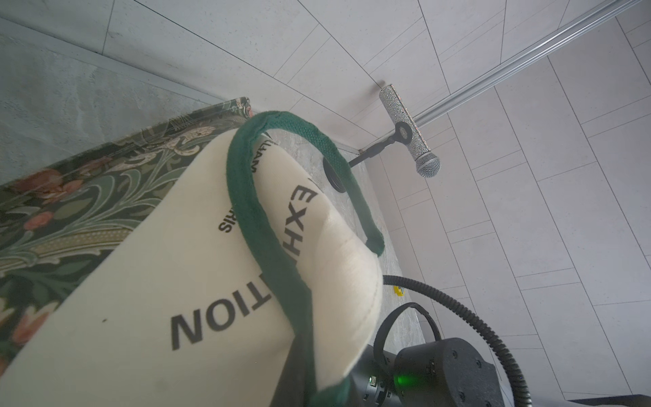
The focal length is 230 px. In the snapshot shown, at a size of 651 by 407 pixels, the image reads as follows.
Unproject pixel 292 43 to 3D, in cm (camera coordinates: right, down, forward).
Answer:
(-4.2, -26.6, 38.1)

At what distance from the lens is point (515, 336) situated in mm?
690

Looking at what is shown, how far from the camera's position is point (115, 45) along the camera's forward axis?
0.294 m

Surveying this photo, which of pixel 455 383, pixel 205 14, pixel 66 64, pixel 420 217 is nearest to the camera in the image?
pixel 455 383

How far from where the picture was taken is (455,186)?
0.754 meters

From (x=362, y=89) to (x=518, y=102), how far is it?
18.45 inches

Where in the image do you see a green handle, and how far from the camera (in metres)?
(278, 246), 0.113 metres

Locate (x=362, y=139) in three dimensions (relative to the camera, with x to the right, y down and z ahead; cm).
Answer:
(16.4, -24.5, 82.1)

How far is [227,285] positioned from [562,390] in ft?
3.264

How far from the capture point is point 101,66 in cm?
28.0

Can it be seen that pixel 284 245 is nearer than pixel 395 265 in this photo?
Yes

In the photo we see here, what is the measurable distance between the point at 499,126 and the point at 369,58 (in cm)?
48.2

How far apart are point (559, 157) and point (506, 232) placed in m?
0.223

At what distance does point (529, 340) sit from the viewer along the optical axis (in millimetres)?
670

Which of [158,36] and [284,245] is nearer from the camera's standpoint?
[284,245]

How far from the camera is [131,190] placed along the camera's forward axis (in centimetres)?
16.3

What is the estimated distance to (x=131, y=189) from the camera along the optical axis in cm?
16.4

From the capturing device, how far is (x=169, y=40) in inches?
12.29
